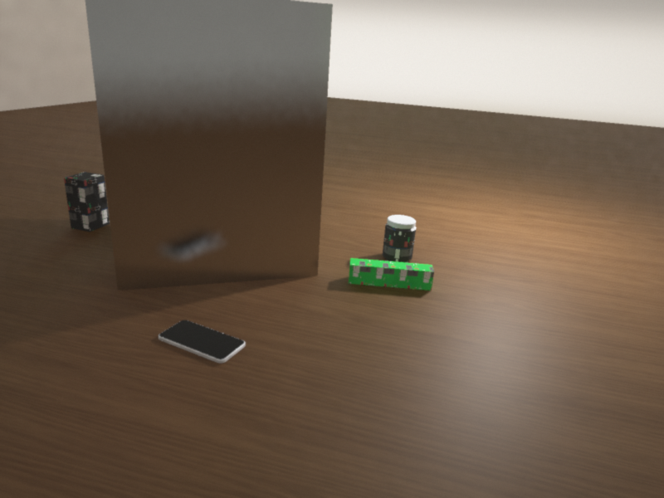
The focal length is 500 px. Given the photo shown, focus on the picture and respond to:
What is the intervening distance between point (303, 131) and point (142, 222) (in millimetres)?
387

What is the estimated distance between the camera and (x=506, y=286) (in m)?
1.216

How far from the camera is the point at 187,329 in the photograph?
93.6 centimetres

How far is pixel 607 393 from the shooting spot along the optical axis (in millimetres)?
846

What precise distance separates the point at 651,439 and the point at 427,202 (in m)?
1.217

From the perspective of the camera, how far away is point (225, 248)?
43.73 inches

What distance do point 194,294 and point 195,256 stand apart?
84 mm

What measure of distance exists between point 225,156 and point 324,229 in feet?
1.764

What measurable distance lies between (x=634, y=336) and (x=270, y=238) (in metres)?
0.801

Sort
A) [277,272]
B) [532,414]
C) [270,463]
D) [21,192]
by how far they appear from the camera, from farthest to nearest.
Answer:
[21,192]
[277,272]
[532,414]
[270,463]

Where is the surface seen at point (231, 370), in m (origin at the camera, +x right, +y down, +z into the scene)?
(-0.169, 0.205, 0.840)

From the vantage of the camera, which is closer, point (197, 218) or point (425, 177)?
point (197, 218)

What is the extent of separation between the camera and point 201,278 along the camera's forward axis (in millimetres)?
1121

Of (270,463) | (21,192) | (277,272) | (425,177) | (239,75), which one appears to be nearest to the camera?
(270,463)

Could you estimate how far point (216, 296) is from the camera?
107.8 centimetres

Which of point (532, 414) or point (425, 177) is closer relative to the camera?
point (532, 414)

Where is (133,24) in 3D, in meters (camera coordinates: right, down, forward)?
(-0.359, -0.406, 0.898)

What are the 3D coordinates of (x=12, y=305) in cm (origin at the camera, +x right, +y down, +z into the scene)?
(-63.8, 11.2, 99.3)

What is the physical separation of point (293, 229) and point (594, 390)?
67.5 centimetres

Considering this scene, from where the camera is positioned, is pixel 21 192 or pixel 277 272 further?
pixel 21 192

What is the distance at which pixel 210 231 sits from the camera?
1086mm

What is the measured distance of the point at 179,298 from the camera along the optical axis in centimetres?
106.1

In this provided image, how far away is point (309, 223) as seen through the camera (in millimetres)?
1147
